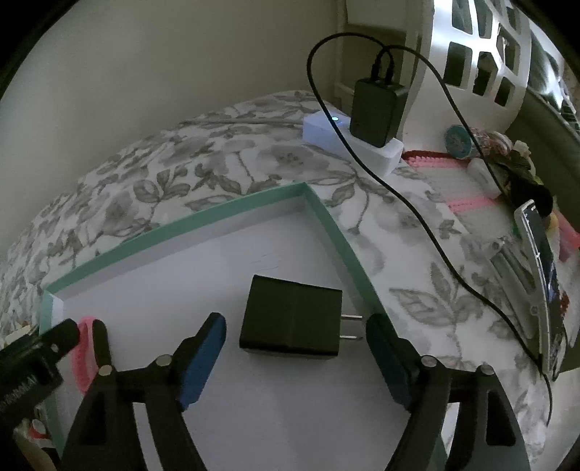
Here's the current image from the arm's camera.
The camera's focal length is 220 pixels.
(1) Which of the power strip or the black charger block seen at (289, 317) would a wiper moving upward from the image's bottom border reach sooner?
Solution: the black charger block
(2) Moving straight from the camera at a steady speed, which of the black charger block seen at (289, 317) or the power strip would be reached later?
Solution: the power strip
(3) If this photo were flipped upside down, would the power strip appear below the black charger block seen at (289, 317)?
Solution: yes
